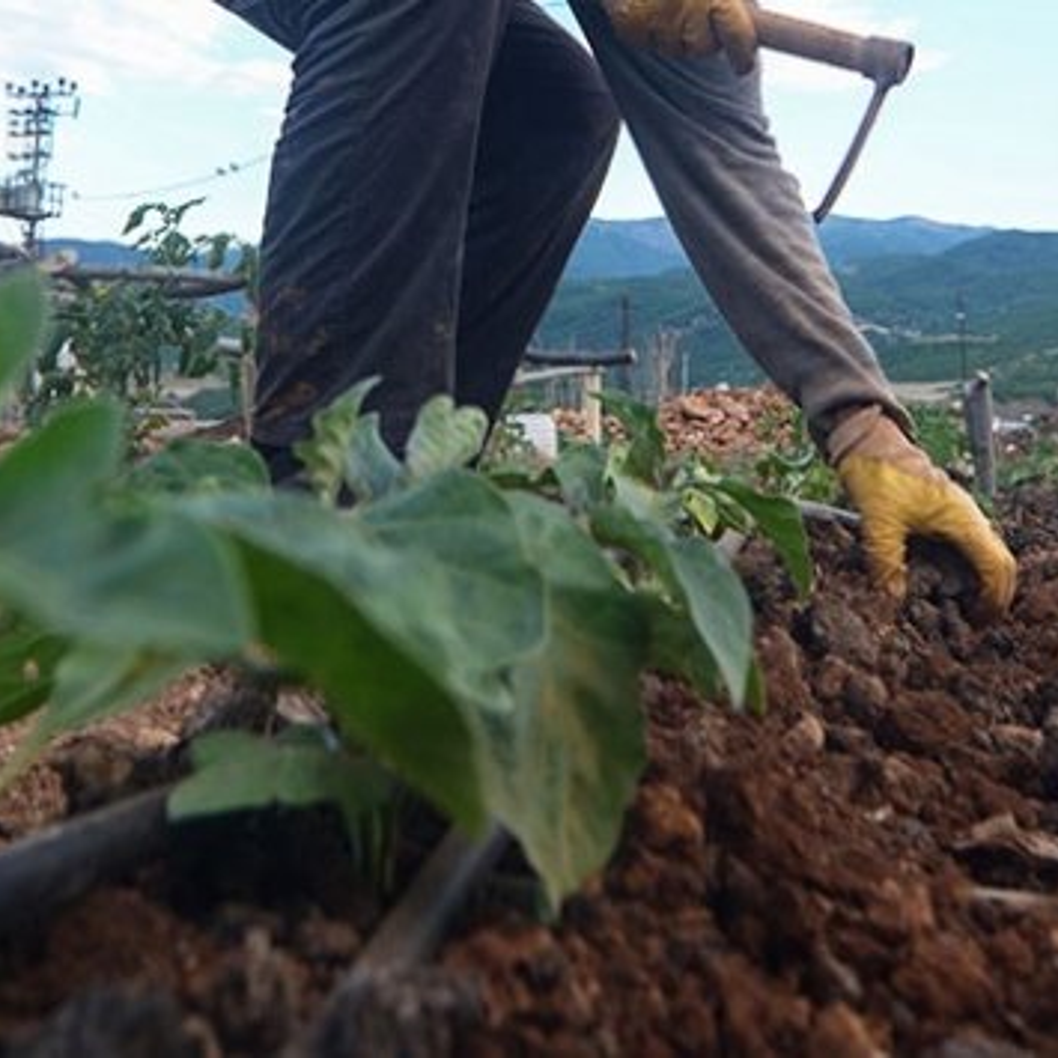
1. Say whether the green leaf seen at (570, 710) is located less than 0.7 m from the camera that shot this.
no
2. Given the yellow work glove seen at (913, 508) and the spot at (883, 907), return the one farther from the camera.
yellow work glove seen at (913, 508)
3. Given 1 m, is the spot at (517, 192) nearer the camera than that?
no
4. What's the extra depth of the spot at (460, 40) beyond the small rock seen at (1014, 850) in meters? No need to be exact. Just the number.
0.5
